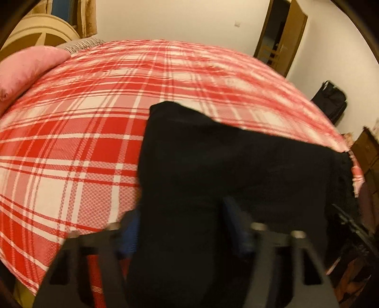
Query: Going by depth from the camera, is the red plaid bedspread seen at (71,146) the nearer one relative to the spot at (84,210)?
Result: No.
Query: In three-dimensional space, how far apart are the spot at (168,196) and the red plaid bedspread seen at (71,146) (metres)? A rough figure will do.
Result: 0.13 m.
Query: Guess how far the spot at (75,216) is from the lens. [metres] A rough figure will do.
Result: 0.10 m.
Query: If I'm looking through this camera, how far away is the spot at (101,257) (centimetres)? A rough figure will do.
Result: 5 cm.
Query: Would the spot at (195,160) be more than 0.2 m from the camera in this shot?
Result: No.
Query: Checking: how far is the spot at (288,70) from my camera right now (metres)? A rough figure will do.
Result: 1.84 m.
